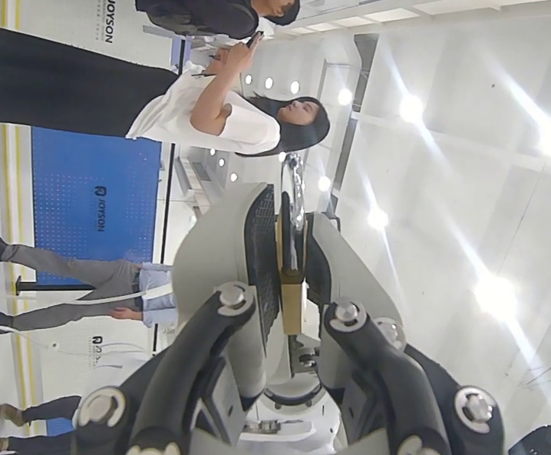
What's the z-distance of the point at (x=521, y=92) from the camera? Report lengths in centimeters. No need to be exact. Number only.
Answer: 307
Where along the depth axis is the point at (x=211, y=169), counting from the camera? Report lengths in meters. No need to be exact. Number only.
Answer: 7.44
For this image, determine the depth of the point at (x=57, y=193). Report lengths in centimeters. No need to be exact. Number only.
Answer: 271
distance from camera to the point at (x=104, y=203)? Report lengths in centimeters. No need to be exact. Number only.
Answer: 284
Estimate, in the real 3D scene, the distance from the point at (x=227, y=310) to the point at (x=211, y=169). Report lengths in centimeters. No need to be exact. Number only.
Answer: 754
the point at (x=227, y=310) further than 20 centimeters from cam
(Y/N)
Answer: N
